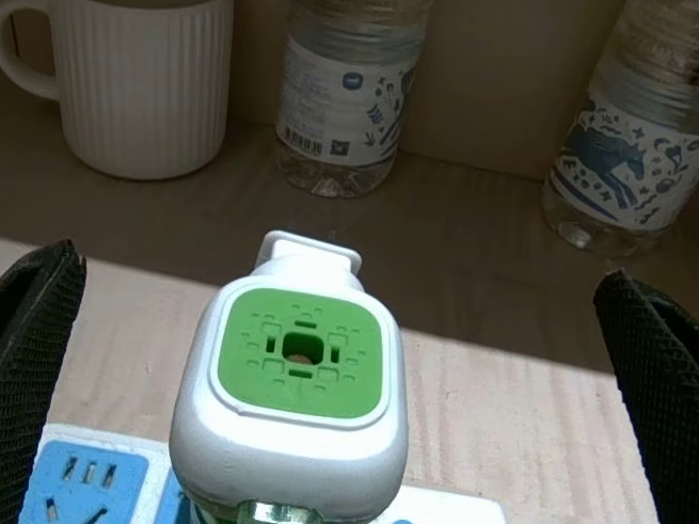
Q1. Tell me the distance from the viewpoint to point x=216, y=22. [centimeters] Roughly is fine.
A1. 34cm.

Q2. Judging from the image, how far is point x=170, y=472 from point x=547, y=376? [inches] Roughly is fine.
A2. 7in.

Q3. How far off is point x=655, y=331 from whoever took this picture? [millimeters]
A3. 105mm.

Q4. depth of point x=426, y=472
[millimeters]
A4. 258mm.

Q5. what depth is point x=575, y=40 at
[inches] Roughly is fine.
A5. 15in.

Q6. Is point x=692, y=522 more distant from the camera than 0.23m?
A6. Nope.

